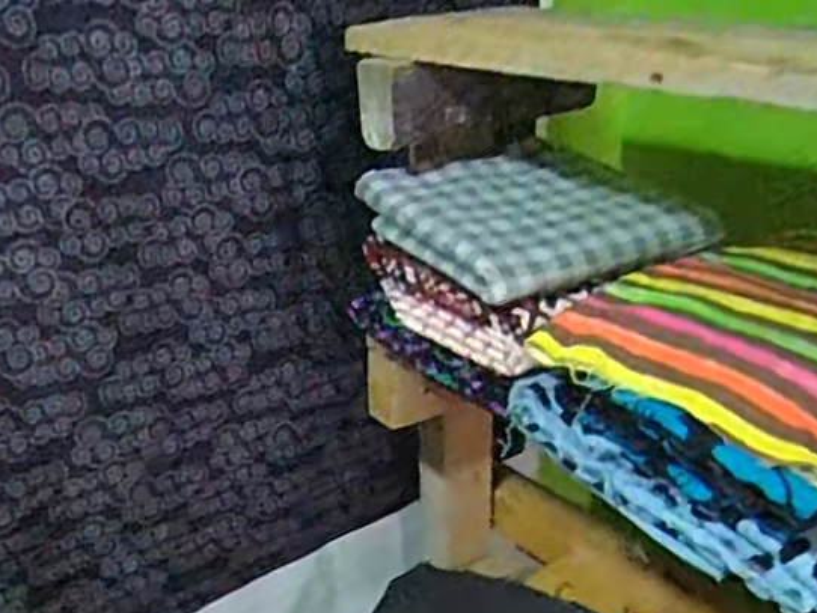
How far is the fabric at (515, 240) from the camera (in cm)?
61.2
